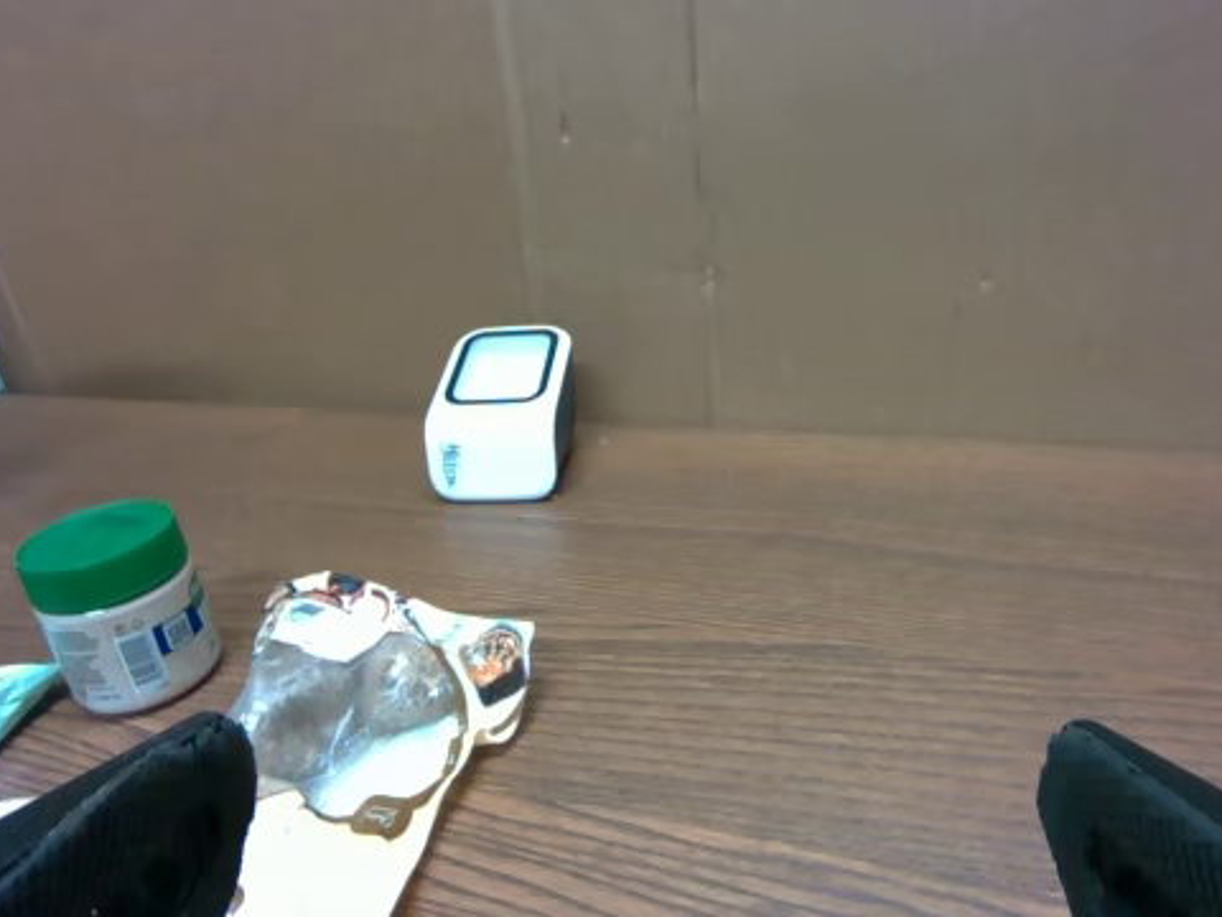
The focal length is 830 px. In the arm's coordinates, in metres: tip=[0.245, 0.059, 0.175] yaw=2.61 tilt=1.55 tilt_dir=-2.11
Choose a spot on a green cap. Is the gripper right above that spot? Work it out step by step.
Green cap: at (108, 551)
Where the gripper would land: below the picture
Error right in the picture ~ -0.256 m
Error up in the picture ~ 0.245 m
Picture right, in the arm's axes = (cos(yaw), sin(yaw)) = (cos(2.61), sin(2.61)) = (-0.862, 0.507)
Picture up, in the arm's axes = (-sin(yaw), cos(yaw)) = (-0.507, -0.862)
Move = error right * picture right + error up * picture up = -0.256 * (-0.862, 0.507) + 0.245 * (-0.507, -0.862) = (0.096, -0.341) m
Target = tip + move = (0.245, 0.059) + (0.096, -0.341) = (0.341, -0.282) m
Length of the move = sqrt(0.096**2 + (-0.341)**2) = 0.354 m
Lined up (within 0.02 m)? 0.354 >= 0.02, so no
